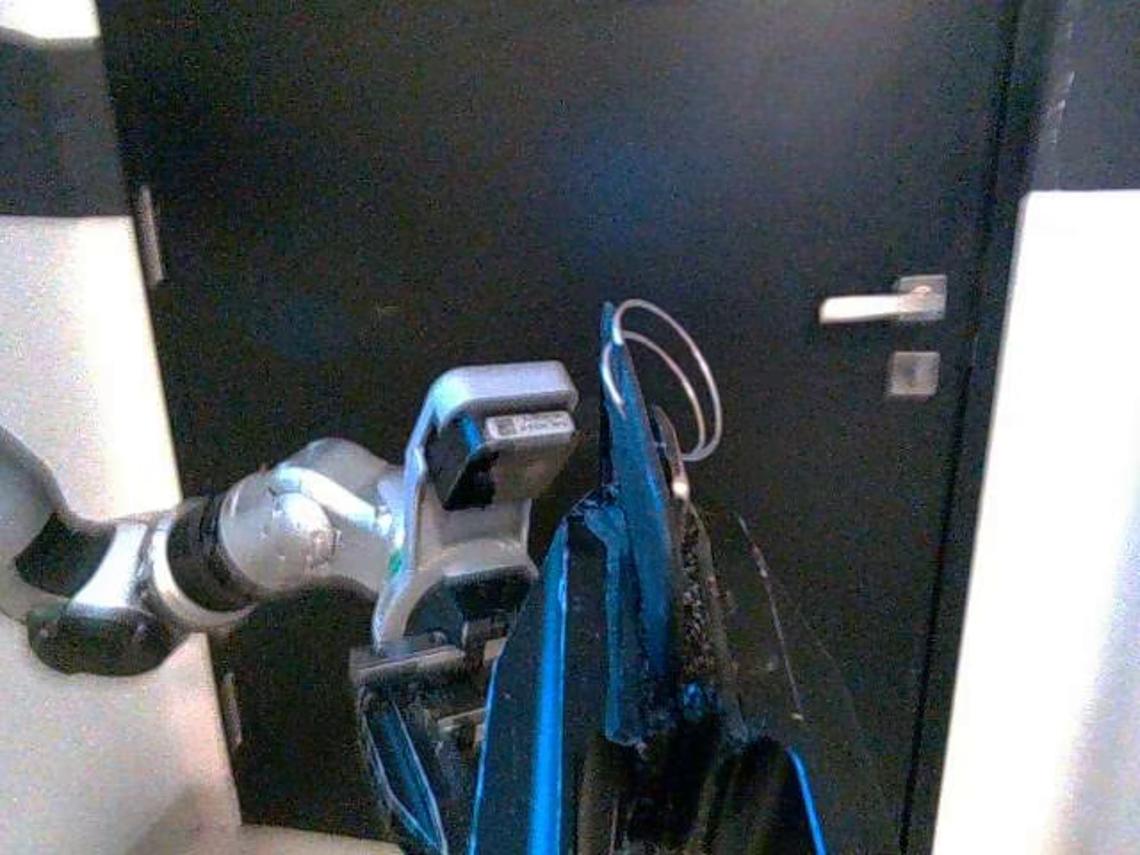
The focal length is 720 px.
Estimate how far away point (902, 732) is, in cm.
92.6
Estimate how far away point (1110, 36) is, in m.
0.746
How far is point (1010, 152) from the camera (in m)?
0.769
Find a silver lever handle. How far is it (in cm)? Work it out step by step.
Location: (916, 301)
Opposite edges: (825, 300), (944, 297)
Size in the image = sqrt((944 - 825)**2 + (300 - 297)**2) = 119 px
Physical size ~ 13.3 cm
Distance = focal length * physical size / size in the image = 720 * 13.3 / 119 = 80.5 cm
